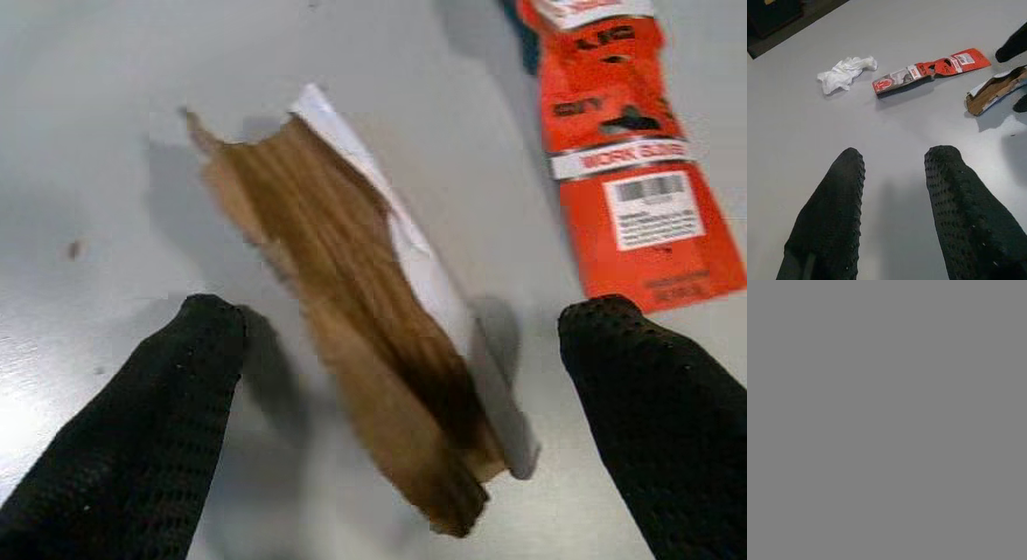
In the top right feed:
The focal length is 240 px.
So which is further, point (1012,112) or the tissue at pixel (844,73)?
the tissue at pixel (844,73)
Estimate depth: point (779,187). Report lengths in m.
~0.267 m
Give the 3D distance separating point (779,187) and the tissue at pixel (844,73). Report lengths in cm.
~20.3 cm
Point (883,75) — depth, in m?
~0.371 m
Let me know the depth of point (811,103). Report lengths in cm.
~36.8 cm
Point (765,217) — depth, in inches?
~9.6 in
